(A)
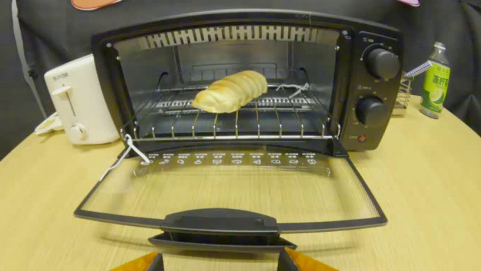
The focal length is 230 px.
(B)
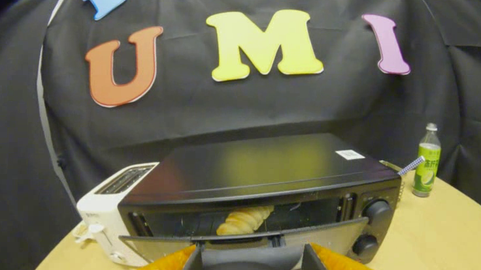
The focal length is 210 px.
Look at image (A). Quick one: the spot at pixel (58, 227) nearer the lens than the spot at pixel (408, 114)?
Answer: Yes
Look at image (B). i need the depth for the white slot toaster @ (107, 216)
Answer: Maybe 24.6 centimeters.
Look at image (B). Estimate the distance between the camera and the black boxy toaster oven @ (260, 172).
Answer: Approximately 24.0 centimeters.
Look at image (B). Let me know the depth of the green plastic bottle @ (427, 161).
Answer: Estimated at 35.7 centimeters.
